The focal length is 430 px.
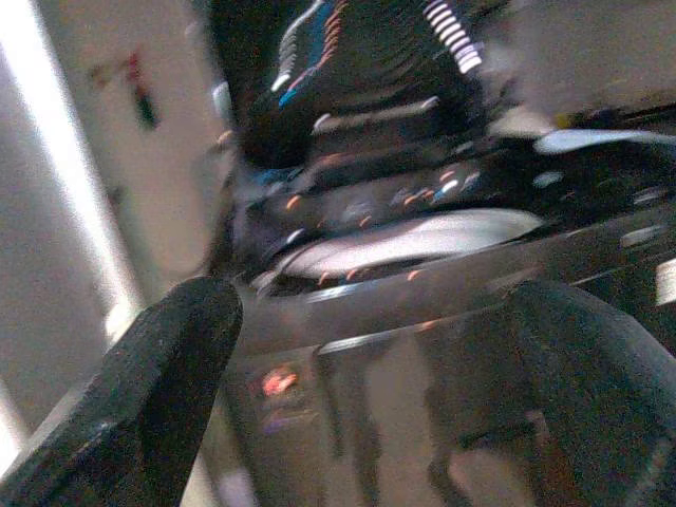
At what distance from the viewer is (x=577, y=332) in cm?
7.5

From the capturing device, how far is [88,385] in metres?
0.062

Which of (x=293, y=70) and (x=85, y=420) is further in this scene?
(x=293, y=70)

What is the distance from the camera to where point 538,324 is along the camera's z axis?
0.088 metres

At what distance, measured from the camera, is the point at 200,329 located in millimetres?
78

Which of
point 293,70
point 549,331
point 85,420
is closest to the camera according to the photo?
point 85,420

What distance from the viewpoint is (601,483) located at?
68mm

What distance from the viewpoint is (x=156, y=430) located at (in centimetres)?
6.3

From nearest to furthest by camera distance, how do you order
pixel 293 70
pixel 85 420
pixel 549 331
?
pixel 85 420 → pixel 549 331 → pixel 293 70

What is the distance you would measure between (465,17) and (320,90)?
0.237 metres

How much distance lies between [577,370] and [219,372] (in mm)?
67

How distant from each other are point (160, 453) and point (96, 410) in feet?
0.040

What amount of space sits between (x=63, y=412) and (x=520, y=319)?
0.282ft

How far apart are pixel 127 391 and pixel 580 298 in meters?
0.080

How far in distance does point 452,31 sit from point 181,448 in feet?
2.254

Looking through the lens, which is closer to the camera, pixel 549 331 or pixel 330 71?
pixel 549 331

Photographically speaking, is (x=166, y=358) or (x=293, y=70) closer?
(x=166, y=358)

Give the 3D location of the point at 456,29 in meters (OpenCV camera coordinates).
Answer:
(0.168, -0.326, 0.625)

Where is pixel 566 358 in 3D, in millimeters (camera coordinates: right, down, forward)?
(41, 19, 78)

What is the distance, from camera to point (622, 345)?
0.068 m

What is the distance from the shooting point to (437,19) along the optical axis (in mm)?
618

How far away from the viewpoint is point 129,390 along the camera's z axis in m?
0.061

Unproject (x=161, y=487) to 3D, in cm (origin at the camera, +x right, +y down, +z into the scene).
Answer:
(-2.7, 3.6, 6.5)
